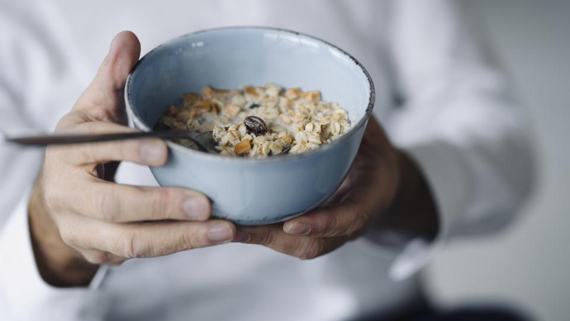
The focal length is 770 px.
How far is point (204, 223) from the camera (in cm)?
43.1
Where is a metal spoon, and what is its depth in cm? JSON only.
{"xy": [66, 139], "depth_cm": 38.9}
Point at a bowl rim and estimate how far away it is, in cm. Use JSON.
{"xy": [247, 159], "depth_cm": 39.4}
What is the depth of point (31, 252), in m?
0.538
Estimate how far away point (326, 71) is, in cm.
49.6
